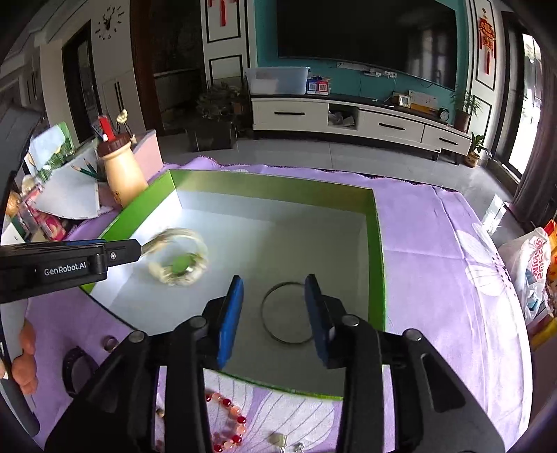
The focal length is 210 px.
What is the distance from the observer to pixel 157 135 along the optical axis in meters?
2.223

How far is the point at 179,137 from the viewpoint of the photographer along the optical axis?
2023mm

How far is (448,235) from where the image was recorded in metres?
0.262

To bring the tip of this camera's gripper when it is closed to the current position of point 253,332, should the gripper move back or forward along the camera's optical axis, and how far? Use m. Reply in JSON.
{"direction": "forward", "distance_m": 0.053}

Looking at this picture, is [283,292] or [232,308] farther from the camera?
[283,292]

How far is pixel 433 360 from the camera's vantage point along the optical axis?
0.048 metres

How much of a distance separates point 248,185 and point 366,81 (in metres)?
1.899

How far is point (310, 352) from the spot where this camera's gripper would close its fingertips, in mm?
88

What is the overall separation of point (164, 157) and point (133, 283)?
5.876ft

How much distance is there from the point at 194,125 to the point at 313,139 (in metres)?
1.005

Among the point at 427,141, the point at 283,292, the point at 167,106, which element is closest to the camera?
the point at 283,292

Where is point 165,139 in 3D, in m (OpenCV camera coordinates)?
(-1.246, -0.979, 2.052)

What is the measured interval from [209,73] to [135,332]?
219.7 centimetres

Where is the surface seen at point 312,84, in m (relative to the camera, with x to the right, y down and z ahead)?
(0.291, -1.124, 1.407)

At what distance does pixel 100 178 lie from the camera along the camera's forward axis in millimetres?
305

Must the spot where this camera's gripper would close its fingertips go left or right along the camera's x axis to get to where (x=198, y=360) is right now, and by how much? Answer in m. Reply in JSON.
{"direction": "left", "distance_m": 0.026}

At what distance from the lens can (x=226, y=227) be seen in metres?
0.290

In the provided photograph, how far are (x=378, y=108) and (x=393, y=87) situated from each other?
1.393ft

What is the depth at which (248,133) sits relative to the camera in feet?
5.769

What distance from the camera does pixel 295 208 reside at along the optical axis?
0.266 m

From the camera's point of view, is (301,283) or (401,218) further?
(401,218)

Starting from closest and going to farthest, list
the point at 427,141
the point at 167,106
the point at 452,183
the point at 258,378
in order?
the point at 258,378
the point at 452,183
the point at 427,141
the point at 167,106

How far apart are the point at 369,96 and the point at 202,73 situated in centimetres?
157.1

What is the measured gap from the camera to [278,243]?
0.266 metres

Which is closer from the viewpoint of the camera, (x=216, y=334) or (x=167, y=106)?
(x=216, y=334)

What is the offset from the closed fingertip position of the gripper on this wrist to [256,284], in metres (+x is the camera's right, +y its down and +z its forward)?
(-0.022, 0.025, 0.093)

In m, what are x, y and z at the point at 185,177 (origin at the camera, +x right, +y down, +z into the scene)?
(-0.127, -0.069, 0.280)
